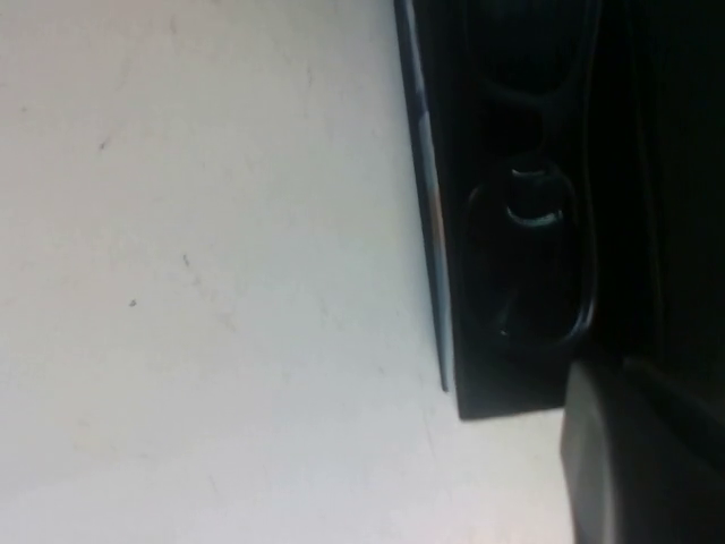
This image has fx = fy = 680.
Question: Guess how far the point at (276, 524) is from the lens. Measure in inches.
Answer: 9.8 in.

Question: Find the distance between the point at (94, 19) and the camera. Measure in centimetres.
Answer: 22.5 cm.

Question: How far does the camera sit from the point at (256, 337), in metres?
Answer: 0.239 m.

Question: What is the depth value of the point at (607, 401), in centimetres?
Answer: 9.5 cm.

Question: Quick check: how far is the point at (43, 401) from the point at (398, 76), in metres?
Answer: 0.167 m.

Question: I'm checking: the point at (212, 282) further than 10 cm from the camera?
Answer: Yep.

